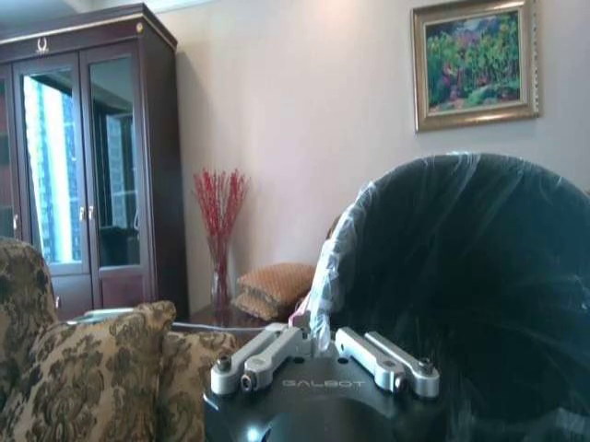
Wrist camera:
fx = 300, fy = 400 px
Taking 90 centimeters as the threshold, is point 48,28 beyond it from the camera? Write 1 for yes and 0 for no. 1
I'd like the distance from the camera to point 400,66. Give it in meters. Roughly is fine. 2.17 meters.
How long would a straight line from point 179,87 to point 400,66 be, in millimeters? 1715 millimeters.
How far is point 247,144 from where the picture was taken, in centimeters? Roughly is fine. 233 centimeters.
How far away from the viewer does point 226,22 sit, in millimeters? 2354 millimeters.
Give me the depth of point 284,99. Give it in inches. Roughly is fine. 90 inches.
